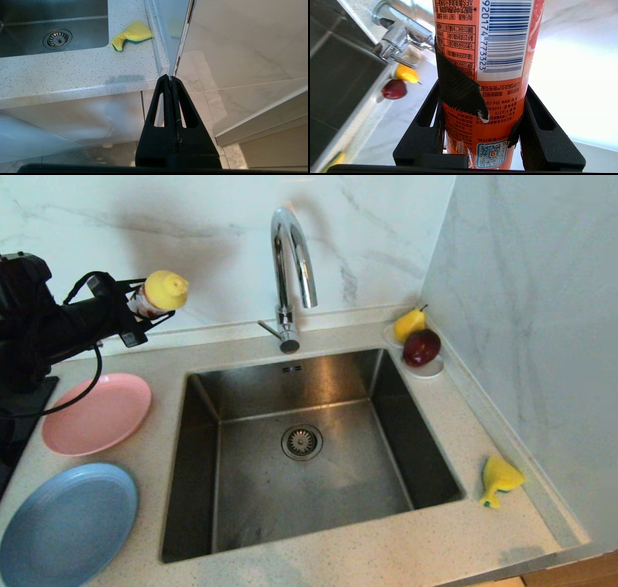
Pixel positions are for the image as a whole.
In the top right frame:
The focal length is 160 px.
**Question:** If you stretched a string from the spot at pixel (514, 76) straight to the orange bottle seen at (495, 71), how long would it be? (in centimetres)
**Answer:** roughly 1.1 cm

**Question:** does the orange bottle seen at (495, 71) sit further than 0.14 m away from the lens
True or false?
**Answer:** False.

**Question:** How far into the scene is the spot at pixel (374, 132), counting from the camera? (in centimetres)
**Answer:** Around 61.1 cm.

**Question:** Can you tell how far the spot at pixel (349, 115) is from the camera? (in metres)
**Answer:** About 0.492 m from the camera.

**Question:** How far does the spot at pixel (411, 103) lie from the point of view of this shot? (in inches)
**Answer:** The spot at pixel (411, 103) sits about 25.9 in away.

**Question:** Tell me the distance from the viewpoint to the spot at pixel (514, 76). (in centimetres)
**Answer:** About 8.0 cm.

